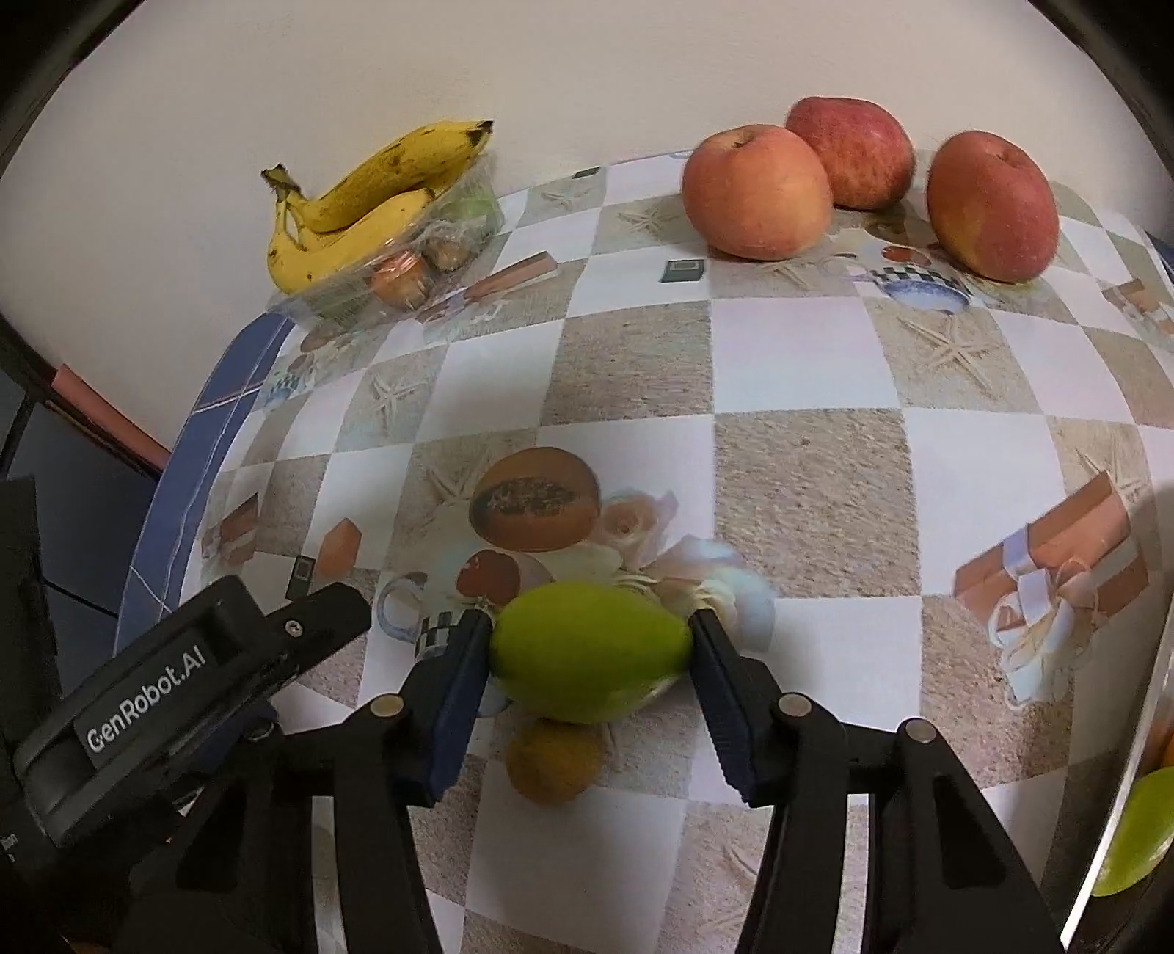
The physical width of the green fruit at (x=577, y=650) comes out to 4.9 centimetres.
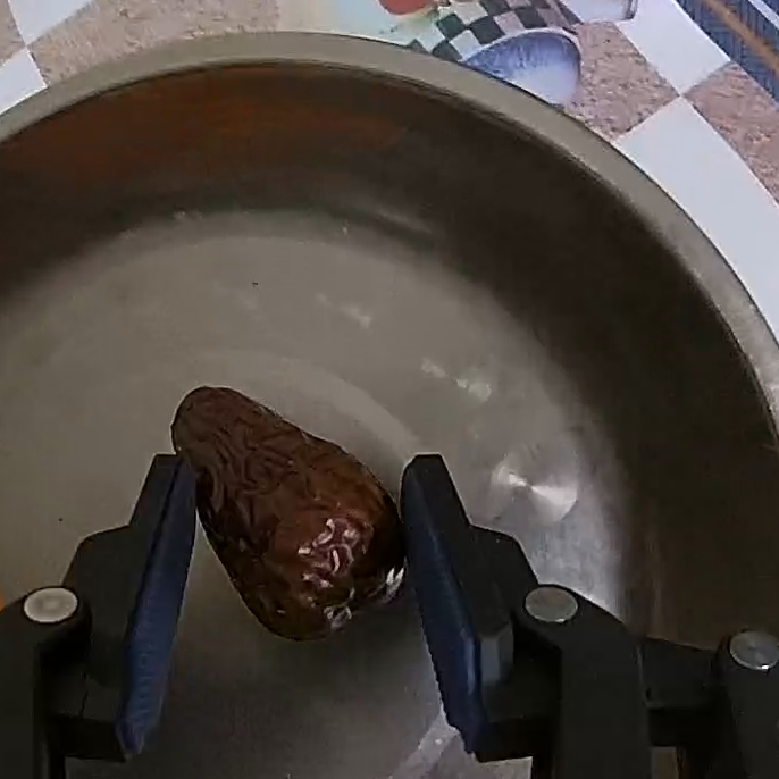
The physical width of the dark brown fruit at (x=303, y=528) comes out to 3.0 centimetres.
